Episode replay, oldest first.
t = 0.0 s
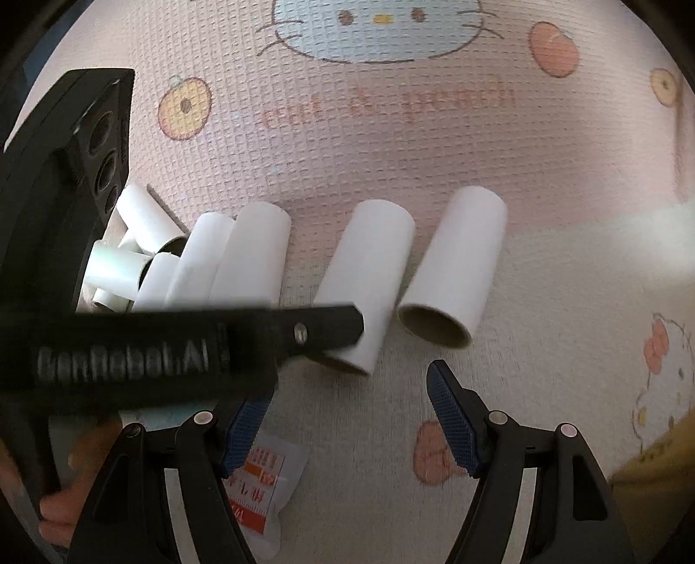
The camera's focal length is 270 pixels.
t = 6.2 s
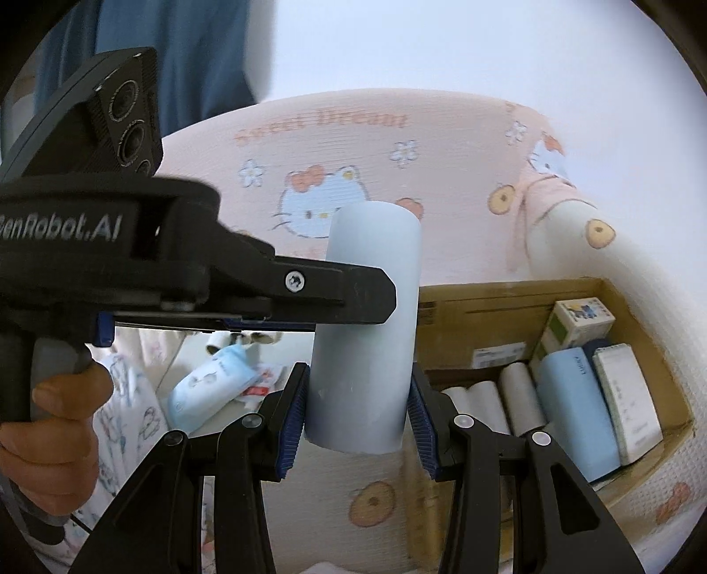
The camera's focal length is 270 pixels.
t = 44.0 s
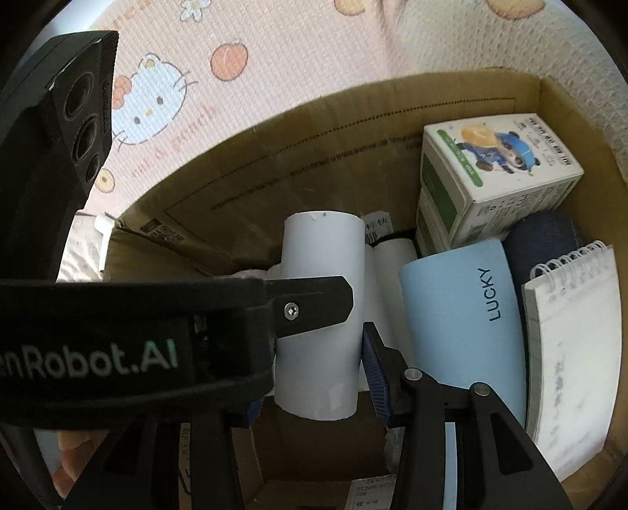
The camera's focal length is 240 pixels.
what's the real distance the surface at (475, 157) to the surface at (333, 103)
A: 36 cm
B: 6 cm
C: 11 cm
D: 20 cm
B
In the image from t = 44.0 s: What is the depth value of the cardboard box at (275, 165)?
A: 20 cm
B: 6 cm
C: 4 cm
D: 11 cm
D
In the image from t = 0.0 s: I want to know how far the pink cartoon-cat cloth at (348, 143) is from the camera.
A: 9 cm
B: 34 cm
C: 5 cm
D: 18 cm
D
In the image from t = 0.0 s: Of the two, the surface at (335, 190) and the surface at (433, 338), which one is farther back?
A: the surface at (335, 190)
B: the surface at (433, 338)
A
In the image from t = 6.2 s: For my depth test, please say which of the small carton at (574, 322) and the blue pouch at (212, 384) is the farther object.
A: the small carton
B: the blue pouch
B
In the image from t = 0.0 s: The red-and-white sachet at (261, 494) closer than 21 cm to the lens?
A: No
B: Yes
B
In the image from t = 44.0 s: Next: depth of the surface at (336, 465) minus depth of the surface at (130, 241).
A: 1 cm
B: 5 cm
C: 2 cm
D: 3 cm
B
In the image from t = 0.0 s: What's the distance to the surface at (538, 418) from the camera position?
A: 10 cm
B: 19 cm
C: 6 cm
A
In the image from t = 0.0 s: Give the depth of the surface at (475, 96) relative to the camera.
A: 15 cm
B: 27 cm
A
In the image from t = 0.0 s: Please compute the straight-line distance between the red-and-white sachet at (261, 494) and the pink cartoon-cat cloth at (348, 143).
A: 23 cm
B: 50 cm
A
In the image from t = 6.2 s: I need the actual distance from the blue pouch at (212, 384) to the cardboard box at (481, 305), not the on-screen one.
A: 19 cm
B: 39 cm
B
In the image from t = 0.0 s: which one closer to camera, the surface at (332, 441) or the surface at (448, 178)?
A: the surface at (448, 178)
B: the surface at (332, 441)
B
